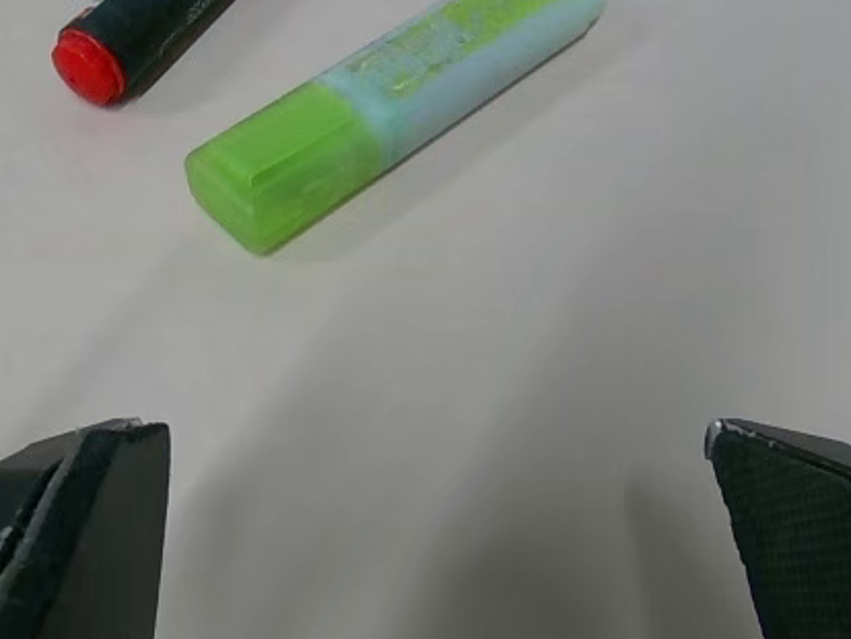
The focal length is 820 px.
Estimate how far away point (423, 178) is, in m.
0.175
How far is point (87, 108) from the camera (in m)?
0.186
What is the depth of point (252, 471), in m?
0.140
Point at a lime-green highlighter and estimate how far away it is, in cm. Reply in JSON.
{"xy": [275, 174], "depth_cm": 15.3}
